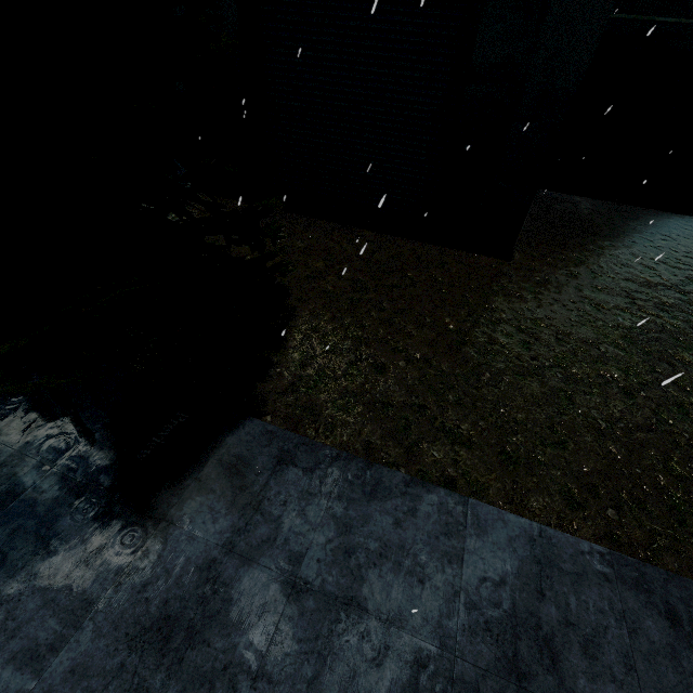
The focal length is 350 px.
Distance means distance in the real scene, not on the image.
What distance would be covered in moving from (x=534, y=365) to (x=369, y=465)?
3257 millimetres

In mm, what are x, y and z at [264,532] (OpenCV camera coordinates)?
(-701, 1592, 2971)

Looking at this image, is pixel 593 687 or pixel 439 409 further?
pixel 439 409

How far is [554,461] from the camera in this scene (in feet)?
13.0

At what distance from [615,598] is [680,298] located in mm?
7489

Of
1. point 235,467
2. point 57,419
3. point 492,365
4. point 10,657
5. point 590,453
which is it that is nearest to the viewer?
point 10,657

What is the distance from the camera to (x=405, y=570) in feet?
9.33

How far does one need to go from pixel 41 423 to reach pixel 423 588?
402 centimetres

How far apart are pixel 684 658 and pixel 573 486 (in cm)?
142

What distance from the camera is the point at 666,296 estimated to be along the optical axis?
24.5 feet

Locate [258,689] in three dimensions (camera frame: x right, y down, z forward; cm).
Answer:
(-57, 221, 224)

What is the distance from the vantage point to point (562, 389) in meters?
4.91

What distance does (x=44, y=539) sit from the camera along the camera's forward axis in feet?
9.12

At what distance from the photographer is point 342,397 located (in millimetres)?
4418

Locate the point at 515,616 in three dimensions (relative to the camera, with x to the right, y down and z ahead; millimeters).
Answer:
(1303, 2077, 2664)

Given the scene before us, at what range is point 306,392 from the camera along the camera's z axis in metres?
4.43

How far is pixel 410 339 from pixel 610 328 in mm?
3833

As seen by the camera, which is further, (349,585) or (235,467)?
(235,467)

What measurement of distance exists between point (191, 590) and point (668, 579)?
12.9ft

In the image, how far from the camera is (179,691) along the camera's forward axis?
7.22 ft

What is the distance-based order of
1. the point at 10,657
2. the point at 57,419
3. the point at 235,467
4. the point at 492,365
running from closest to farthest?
the point at 10,657
the point at 235,467
the point at 57,419
the point at 492,365

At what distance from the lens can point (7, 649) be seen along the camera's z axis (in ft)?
7.48

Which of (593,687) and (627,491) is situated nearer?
(593,687)
